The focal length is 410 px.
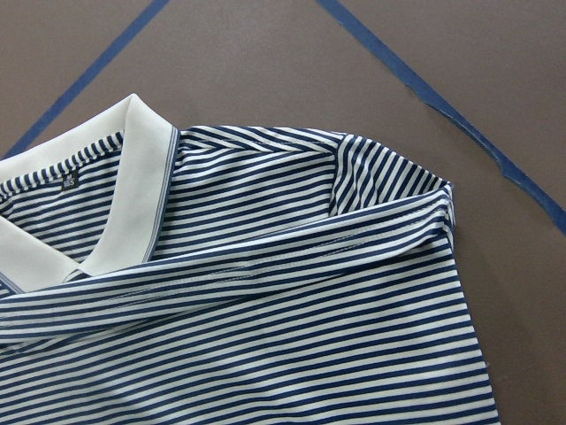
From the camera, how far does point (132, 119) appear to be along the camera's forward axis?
28.6 centimetres

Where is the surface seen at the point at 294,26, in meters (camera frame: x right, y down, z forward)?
(0.007, -0.128, 0.284)

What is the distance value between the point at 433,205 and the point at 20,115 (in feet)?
1.024

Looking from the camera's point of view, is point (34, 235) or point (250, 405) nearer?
point (250, 405)

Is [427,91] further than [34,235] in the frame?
No

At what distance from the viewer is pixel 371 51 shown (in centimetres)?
27.2

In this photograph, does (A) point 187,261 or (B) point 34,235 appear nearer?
(A) point 187,261

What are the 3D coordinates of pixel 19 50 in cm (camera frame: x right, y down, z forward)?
(-21.1, -12.8, 32.5)

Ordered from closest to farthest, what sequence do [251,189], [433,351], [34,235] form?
[433,351] < [251,189] < [34,235]

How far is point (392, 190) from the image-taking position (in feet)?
0.816

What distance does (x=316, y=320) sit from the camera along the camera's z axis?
25.7cm

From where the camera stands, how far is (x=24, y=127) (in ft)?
1.040

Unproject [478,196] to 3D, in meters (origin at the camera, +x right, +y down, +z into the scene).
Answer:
(0.119, -0.009, 0.251)

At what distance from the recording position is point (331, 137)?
262 mm

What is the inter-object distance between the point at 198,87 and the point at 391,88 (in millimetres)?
134

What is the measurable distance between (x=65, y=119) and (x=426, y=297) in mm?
286

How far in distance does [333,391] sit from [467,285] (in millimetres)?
103

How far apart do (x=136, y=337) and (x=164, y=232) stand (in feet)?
0.237

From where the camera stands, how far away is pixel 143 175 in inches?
11.07

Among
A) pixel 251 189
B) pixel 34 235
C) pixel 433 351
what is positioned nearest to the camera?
pixel 433 351

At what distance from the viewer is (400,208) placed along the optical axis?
0.243 m

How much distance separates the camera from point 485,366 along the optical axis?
0.774ft

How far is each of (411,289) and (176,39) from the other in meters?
0.239
